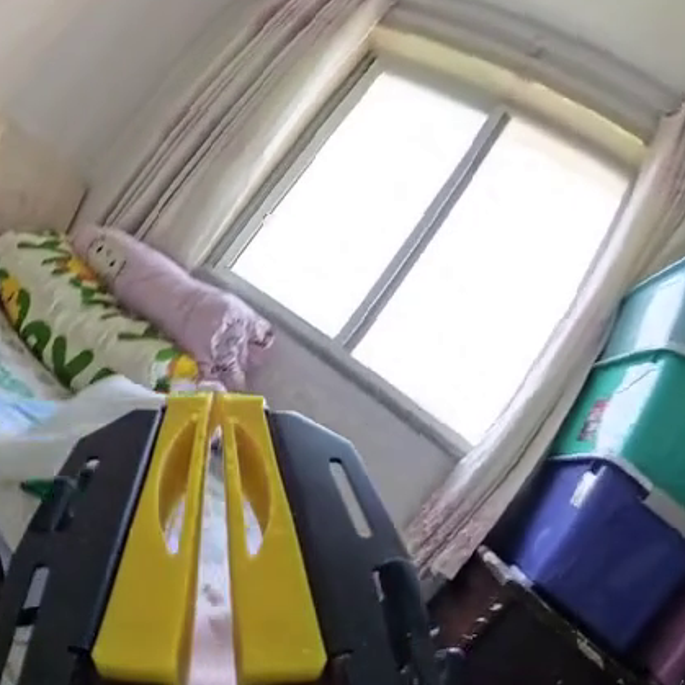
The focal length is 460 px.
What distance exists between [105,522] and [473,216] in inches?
79.38

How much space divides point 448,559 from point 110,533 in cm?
135.3

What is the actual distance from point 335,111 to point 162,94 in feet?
2.820

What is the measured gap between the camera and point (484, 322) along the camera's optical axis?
177.3 cm

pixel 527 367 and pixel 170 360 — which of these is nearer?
pixel 170 360

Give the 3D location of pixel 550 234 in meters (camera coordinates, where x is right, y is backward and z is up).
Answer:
(0.869, -1.831, 0.444)

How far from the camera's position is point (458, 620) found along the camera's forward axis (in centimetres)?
98.6

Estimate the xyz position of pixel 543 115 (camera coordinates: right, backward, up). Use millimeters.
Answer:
(958, -1918, 1017)

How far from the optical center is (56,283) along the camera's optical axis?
1.211m

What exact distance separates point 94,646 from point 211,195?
6.313ft

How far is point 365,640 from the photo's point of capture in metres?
0.063

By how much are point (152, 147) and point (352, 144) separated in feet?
3.036

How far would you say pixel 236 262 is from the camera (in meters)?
2.032

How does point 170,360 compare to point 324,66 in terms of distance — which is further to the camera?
point 324,66

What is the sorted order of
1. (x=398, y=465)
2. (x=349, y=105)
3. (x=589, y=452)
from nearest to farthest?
(x=589, y=452) < (x=398, y=465) < (x=349, y=105)

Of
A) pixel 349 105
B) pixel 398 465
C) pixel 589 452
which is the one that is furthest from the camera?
pixel 349 105

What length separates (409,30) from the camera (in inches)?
77.01

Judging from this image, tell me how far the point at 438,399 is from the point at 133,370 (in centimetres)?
109.8

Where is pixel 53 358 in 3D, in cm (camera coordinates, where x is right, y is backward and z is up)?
(-78.2, -108.3, -3.3)

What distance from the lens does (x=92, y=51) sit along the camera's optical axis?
1628 mm

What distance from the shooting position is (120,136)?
2.015 m

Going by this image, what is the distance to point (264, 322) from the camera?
5.171 ft
